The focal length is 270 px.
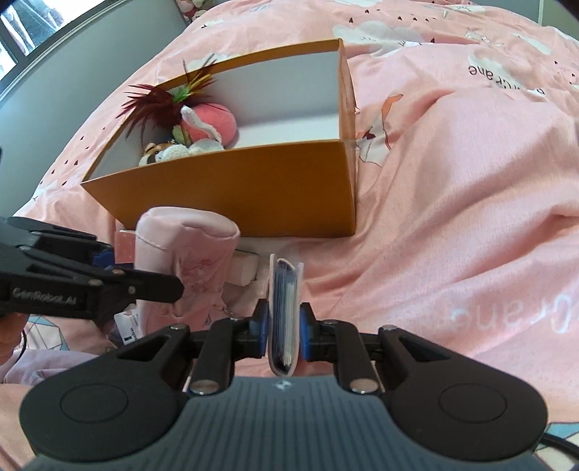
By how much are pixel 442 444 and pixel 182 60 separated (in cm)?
66.9

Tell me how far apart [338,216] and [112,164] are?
287 mm

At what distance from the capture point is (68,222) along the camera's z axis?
290 mm

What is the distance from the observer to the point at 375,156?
264mm

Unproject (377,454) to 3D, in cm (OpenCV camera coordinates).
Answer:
(1.7, 3.8, 3.6)

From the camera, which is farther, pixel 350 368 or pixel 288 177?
pixel 288 177

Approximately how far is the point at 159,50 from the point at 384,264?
202.9 centimetres

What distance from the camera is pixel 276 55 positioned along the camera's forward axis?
285 millimetres

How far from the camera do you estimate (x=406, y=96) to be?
0.28 meters

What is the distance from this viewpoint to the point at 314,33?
408mm

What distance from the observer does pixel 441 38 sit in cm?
37.8

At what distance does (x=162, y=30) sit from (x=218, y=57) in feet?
5.23

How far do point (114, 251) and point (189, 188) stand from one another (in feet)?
0.29

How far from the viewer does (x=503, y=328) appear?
0.11 metres

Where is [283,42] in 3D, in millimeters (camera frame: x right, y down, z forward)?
(-1, -381, 411)

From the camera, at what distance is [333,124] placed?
0.34 meters

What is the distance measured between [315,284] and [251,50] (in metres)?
0.47

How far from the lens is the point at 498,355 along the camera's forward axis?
105mm

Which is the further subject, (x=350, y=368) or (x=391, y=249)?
(x=391, y=249)

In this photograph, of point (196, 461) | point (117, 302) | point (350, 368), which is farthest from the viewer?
point (117, 302)

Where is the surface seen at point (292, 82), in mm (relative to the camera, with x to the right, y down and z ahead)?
(10, -218, 319)

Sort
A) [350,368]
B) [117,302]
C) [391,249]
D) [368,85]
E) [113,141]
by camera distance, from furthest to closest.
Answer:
1. [368,85]
2. [113,141]
3. [391,249]
4. [117,302]
5. [350,368]
